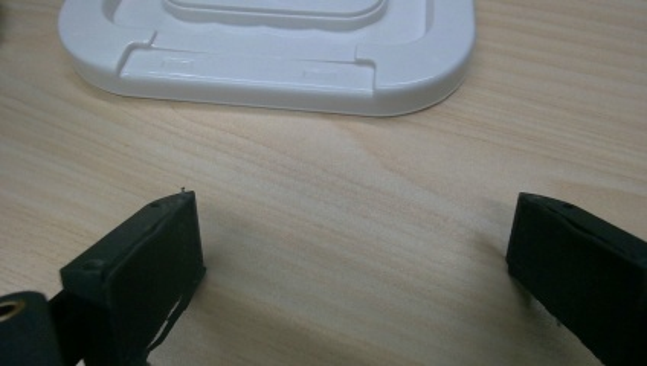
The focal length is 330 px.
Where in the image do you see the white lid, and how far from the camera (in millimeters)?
[267, 69], 120 millimeters

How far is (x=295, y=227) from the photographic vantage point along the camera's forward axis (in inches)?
4.08

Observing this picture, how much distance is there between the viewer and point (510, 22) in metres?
0.147

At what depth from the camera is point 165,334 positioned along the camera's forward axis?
88mm

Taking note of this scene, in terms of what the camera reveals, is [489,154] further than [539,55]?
No

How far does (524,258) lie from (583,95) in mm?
88

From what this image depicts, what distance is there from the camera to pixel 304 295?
94mm

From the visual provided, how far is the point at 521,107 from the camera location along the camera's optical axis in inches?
4.91

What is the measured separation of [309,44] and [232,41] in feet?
0.101

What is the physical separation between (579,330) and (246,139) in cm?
10.5

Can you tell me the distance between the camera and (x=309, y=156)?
115 millimetres

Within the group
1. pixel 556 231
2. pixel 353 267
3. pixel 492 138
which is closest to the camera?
pixel 556 231

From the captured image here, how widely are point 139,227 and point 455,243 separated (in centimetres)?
8.5

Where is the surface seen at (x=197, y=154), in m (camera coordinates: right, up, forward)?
(-0.044, 0.010, 0.116)

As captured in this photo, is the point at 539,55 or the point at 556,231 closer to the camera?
the point at 556,231

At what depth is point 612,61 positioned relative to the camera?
135mm

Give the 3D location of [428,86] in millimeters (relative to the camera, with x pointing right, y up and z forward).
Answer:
(37, 34, 116)

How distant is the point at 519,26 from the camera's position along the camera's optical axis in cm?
14.5
